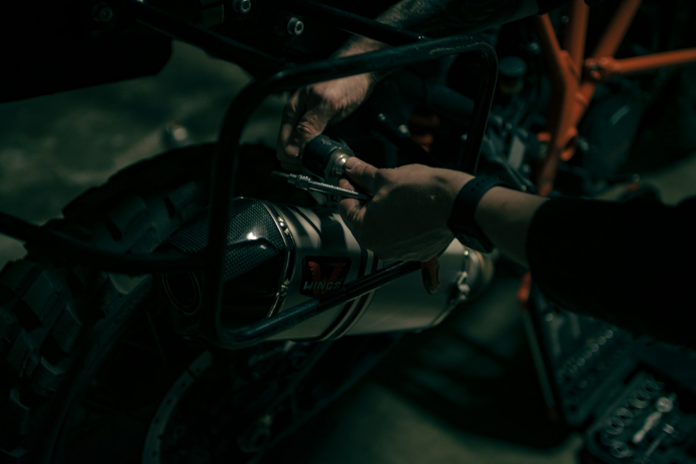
Question: Is the metal tool shaft seen at (318, 185) set back farther from the camera than the point at (136, 213)? Return a boolean.
Answer: false

Question: What depth does the camera see the point at (119, 19) at? Tell me briefly.
Answer: Approximately 41.2 inches.

Question: closer one? the black wristwatch seen at (468, 211) / the point at (36, 289)
Tell me briefly.
Answer: The black wristwatch seen at (468, 211), I think.

